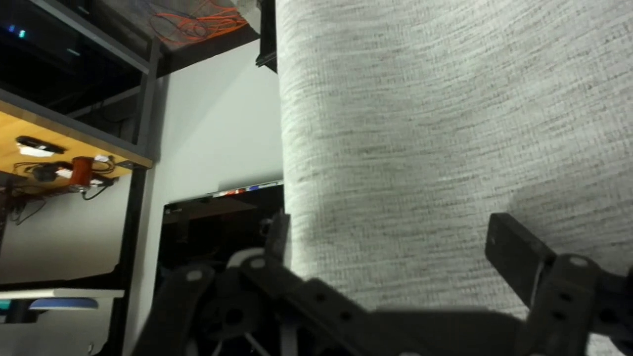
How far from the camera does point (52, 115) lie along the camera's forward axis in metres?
1.631

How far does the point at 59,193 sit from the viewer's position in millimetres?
2343

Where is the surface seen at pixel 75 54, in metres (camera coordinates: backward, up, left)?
(-1.915, 0.659, 1.283)

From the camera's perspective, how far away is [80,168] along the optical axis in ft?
6.282

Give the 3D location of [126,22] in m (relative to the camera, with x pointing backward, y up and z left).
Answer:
(-2.163, 0.936, 1.143)

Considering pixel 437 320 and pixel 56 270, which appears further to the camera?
pixel 56 270

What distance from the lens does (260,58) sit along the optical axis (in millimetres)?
1403

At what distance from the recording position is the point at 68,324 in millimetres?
1863

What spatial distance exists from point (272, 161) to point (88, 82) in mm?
1490

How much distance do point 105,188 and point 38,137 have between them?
0.521m

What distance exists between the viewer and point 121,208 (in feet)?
6.644

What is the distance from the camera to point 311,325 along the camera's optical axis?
85 millimetres

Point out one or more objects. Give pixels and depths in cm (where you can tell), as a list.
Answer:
- black screen (217, 218): 179.1 cm
- curtain (421, 133)

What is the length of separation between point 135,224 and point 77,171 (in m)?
0.406

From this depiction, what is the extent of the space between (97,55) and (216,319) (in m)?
2.448

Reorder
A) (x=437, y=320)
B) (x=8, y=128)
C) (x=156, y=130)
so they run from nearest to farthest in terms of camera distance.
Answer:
1. (x=437, y=320)
2. (x=8, y=128)
3. (x=156, y=130)

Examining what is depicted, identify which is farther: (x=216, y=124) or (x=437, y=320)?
(x=216, y=124)

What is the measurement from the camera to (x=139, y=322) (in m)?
1.792
